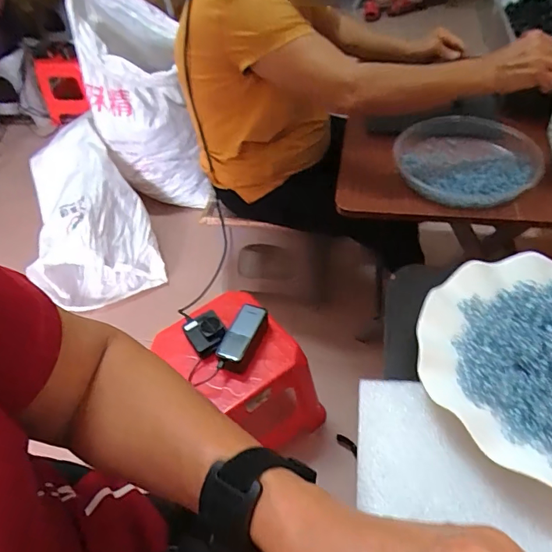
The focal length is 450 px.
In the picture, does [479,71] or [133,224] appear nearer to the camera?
[479,71]

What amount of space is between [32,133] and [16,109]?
131mm

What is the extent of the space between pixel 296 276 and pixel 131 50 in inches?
38.75

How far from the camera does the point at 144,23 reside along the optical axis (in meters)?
1.436

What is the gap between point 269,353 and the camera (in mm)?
885

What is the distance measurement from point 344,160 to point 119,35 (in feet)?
3.580

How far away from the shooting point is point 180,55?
90.3 cm

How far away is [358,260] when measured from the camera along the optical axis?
53.20 inches

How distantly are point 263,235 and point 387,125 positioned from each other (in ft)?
1.322

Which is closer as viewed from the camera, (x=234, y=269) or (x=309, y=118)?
(x=309, y=118)

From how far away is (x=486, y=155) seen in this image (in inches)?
31.29

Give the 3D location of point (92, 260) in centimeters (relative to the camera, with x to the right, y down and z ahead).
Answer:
(-54.2, -4.6, 134.6)

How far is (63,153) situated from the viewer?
1563 mm

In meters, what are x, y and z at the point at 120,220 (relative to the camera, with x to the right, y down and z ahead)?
(-0.482, -0.171, 1.412)

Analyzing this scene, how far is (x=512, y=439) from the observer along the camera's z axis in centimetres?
25.2

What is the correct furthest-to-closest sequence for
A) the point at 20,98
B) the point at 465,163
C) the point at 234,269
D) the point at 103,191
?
the point at 20,98
the point at 103,191
the point at 234,269
the point at 465,163

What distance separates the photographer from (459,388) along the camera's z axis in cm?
27.5

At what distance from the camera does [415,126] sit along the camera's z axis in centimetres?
84.1

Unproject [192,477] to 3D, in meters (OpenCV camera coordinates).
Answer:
(-0.048, 0.116, 0.263)

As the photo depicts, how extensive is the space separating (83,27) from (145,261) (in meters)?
0.725

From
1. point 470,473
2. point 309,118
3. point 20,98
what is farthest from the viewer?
point 20,98

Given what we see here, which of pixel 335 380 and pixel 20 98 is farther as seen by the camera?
pixel 20 98

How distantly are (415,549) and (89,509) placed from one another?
298 millimetres
